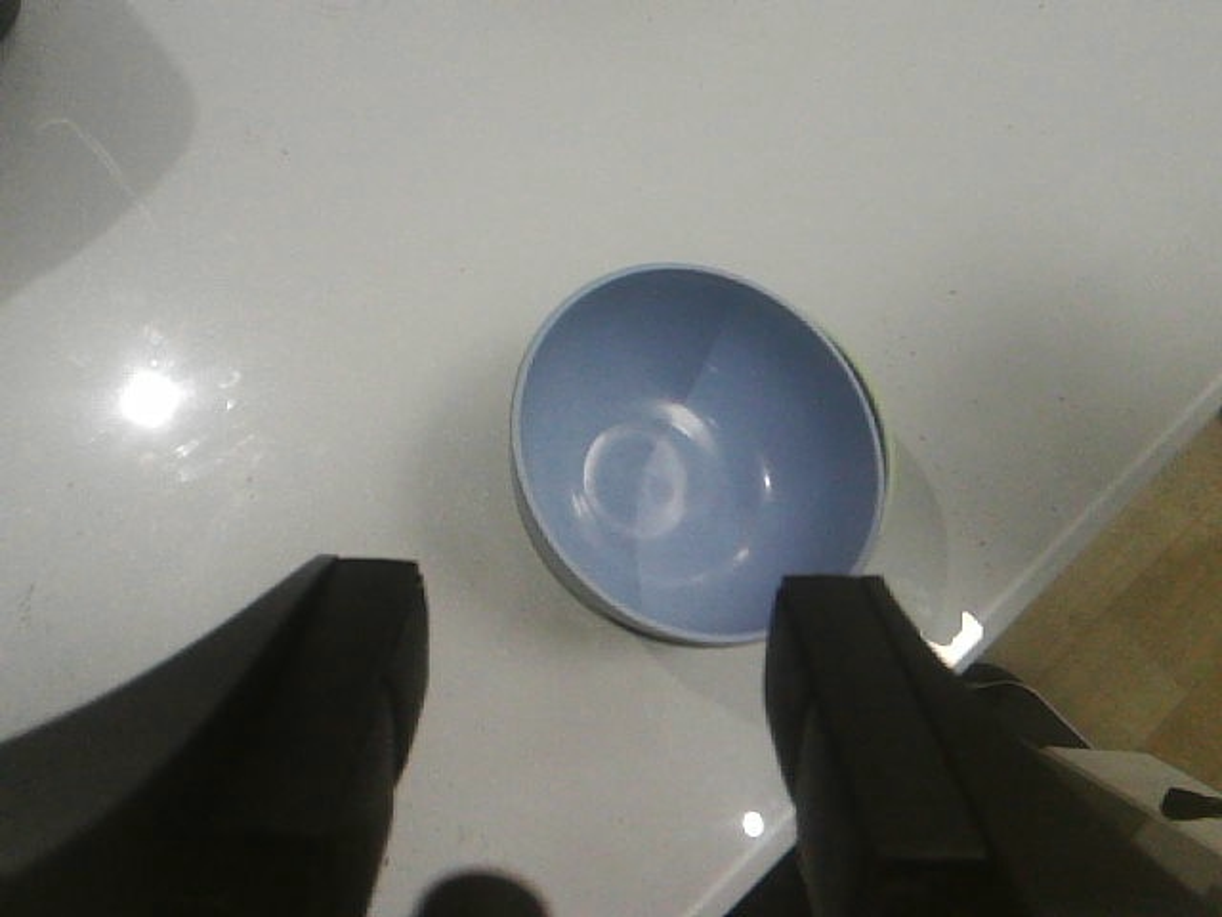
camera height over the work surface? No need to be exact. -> 374 mm.
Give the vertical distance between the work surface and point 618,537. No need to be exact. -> 34 mm.
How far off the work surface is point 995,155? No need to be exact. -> 0 mm.
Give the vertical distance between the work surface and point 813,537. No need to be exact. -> 36 mm.
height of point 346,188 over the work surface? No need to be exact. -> 0 mm.
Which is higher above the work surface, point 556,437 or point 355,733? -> Point 355,733.
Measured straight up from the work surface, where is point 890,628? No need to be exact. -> 272 mm.
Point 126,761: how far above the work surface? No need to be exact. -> 295 mm.
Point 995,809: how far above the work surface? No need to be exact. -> 293 mm.
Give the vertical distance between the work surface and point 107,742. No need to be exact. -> 293 mm.
